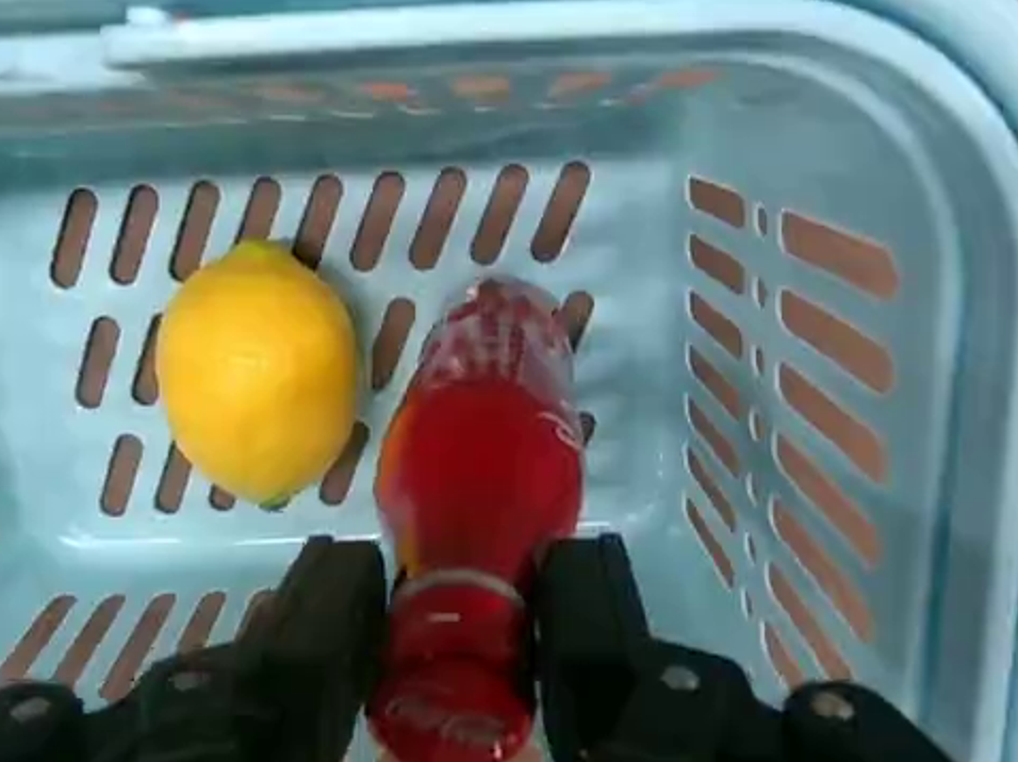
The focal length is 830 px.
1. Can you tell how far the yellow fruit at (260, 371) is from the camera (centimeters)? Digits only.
25.1
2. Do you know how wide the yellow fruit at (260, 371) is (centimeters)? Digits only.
7.3
